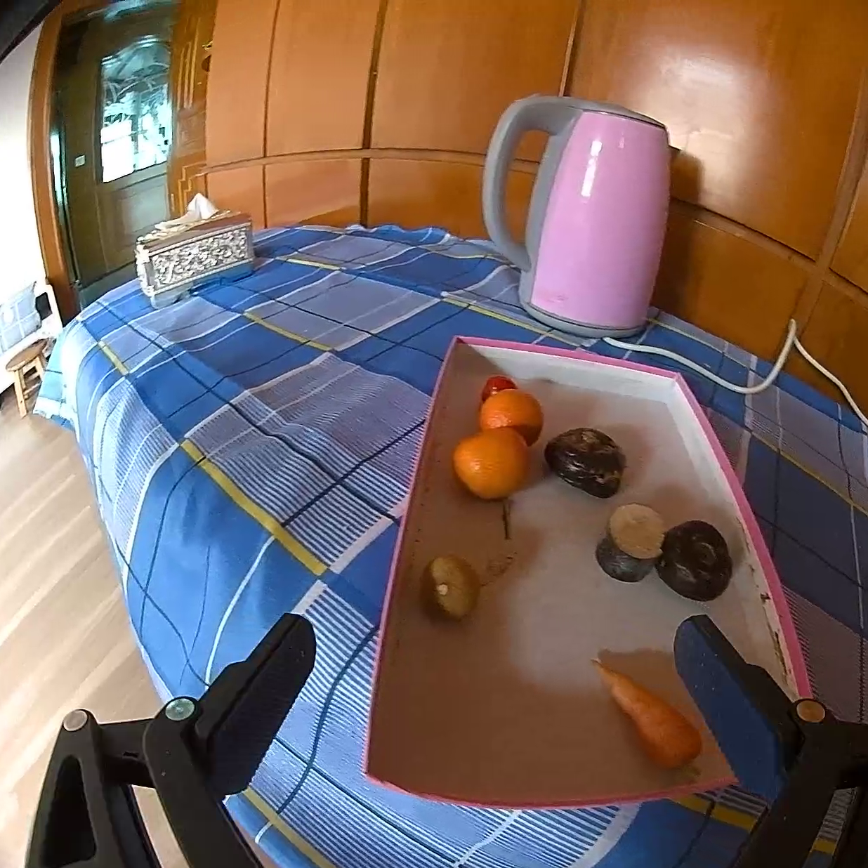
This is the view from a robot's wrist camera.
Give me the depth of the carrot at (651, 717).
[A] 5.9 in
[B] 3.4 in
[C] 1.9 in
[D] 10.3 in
A
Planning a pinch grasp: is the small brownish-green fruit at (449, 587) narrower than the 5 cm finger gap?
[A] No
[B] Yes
B
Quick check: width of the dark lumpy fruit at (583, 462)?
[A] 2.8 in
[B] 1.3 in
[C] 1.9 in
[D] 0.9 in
C
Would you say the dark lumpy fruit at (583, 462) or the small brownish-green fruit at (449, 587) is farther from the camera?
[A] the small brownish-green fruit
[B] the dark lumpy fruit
B
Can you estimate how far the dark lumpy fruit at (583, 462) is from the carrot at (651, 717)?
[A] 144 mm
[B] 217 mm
A
